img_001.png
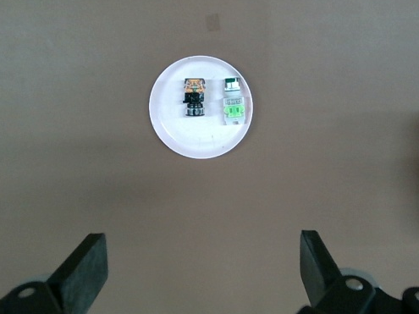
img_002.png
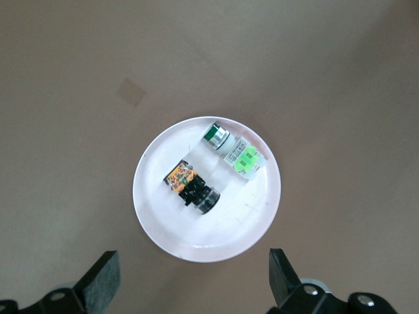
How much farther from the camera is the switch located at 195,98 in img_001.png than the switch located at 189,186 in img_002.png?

27.4 centimetres

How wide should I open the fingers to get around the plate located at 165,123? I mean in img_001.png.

18.8 centimetres

